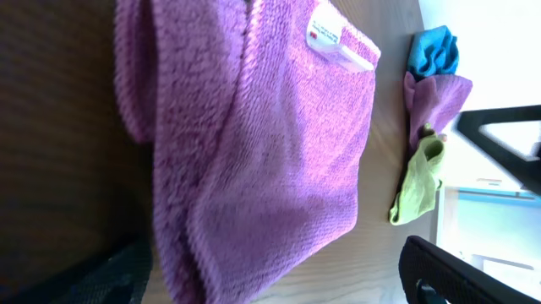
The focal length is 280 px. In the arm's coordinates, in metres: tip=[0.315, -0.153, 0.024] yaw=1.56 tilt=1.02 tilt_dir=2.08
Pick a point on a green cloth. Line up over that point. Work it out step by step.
Green cloth: at (414, 203)
Where the gripper would land: (196, 229)
Gap right in the image ≈ 0.435 m
Gap up in the image ≈ -0.058 m, after correcting for the viewing angle (in raw pixels, the point is above the landing spot)
Image right, in the arm's axes = (cos(yaw), sin(yaw)) = (cos(1.56), sin(1.56)) = (0.011, 1.000)
Image up, in the arm's axes = (-sin(yaw), cos(yaw)) = (-1.000, 0.011)
Move = gap right * image right + gap up * image up = 0.435 * (0.011, 1.000) + (-0.058) * (-1.000, 0.011) = (0.063, 0.434) m
Target = tip + move = (0.315, -0.153) + (0.063, 0.434) = (0.378, 0.281) m
Length of the move = sqrt(0.063^2 + 0.434^2) = 0.439 m
Already lined up (within 0.02 m)? 0.439 >= 0.02, so no
